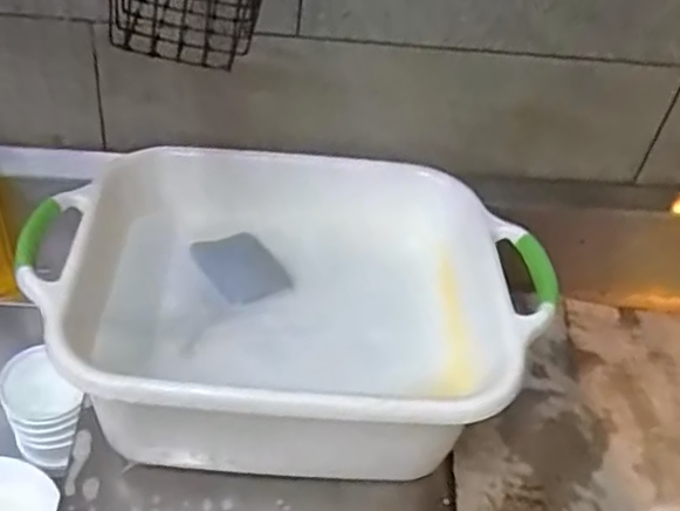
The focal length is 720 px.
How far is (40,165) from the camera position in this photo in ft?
2.545

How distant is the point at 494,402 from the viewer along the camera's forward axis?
57.0 cm

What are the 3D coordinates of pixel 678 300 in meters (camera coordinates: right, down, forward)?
(0.417, 0.058, 0.925)

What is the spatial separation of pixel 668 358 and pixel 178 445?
1.882 ft

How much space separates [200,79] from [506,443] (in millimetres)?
493

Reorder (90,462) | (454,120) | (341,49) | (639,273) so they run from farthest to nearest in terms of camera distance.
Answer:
1. (639,273)
2. (454,120)
3. (341,49)
4. (90,462)

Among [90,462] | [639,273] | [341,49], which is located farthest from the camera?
[639,273]

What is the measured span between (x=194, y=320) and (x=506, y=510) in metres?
0.348

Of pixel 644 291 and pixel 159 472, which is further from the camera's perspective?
pixel 644 291

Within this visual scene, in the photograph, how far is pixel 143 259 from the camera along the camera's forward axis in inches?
28.51

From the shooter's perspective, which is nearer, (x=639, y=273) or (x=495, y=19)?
(x=495, y=19)

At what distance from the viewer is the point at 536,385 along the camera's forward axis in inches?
31.79

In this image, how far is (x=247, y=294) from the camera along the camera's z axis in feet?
2.369

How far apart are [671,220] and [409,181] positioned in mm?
335

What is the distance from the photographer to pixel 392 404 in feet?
1.819

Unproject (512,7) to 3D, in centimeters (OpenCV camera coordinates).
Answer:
(16.3, -23.6, 72.2)

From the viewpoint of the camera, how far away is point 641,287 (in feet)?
3.030

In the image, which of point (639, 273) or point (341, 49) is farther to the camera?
point (639, 273)

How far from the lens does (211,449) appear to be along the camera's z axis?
0.660m

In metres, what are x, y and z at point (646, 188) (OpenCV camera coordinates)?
(0.352, -0.076, 0.869)

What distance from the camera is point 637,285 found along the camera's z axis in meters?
0.922

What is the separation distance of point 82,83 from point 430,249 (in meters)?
0.398

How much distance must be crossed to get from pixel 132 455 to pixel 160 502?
0.053 meters
